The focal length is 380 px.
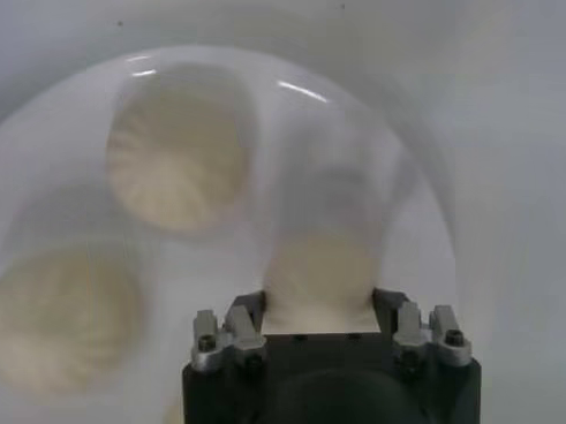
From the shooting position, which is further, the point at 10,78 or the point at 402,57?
the point at 402,57

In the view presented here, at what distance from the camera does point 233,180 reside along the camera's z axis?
247 millimetres

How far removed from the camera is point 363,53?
27.7 centimetres

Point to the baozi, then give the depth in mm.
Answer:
[179,156], 235 mm

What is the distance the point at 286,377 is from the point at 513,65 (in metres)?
0.298

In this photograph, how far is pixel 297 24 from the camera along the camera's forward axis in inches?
10.72

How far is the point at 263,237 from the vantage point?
25.9 cm

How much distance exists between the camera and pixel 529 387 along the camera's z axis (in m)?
0.281

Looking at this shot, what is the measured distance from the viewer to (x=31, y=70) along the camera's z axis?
9.89 inches

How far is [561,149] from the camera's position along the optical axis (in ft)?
0.961

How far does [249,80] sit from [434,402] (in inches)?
8.07

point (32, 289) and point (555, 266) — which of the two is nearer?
point (32, 289)

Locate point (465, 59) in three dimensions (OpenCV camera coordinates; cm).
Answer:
(14.2, -11.9, 28.6)

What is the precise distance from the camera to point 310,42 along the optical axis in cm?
27.3

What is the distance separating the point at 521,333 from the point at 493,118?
171 millimetres

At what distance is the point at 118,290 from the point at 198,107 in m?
0.125

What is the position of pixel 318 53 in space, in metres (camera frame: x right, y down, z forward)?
(0.026, -0.114, 0.273)
